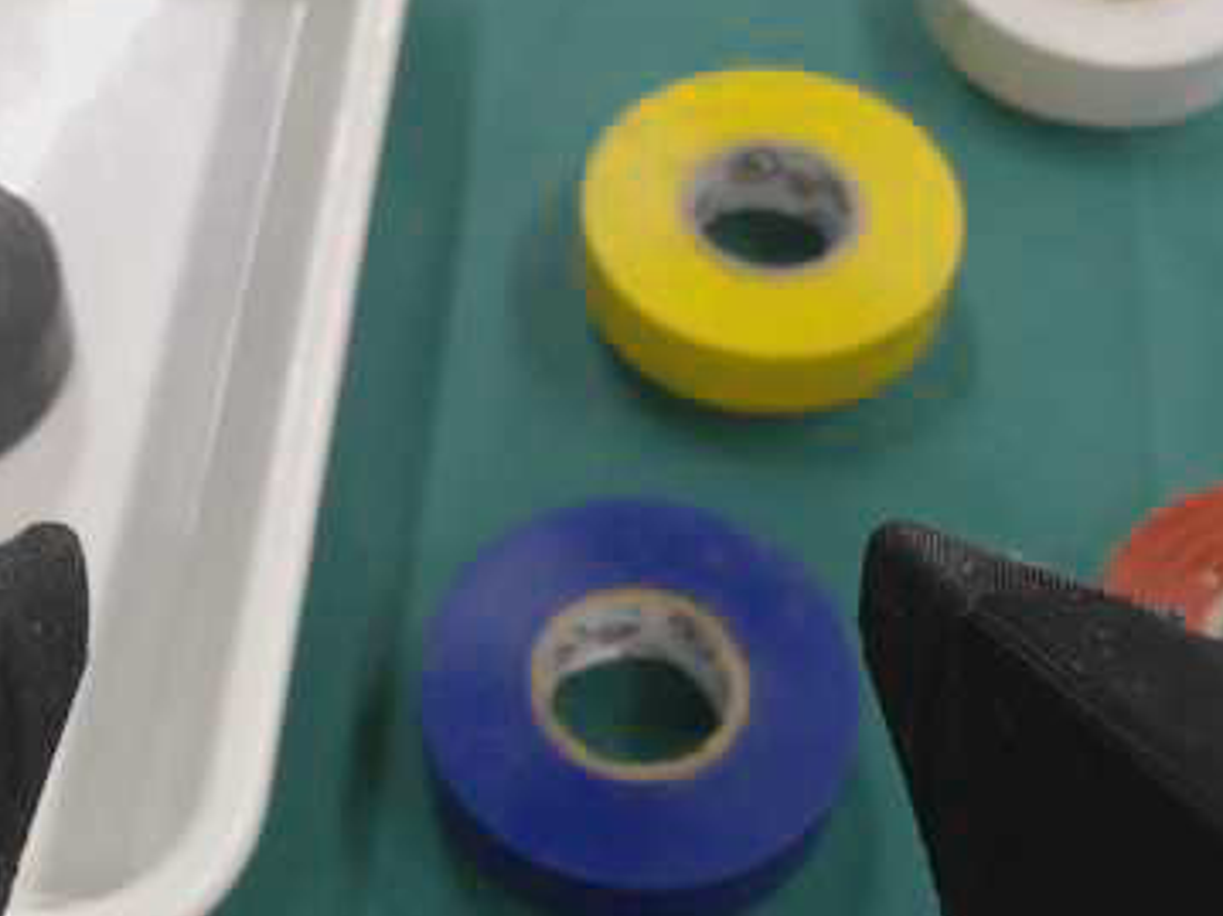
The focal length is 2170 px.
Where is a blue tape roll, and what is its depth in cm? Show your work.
Pixel: (625, 846)
Edges: (437, 614), (830, 811)
Apparent size = √((830 − 437)² + (811 − 614)²) = 440 px
Real size ≈ 7.4 cm
Distance from the camera = focal length × real size ÷ apparent size = 2170 × 7.4 ÷ 440 = 36.5 cm
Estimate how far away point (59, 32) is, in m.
0.479
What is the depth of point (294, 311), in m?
0.392
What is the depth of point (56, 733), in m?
0.163
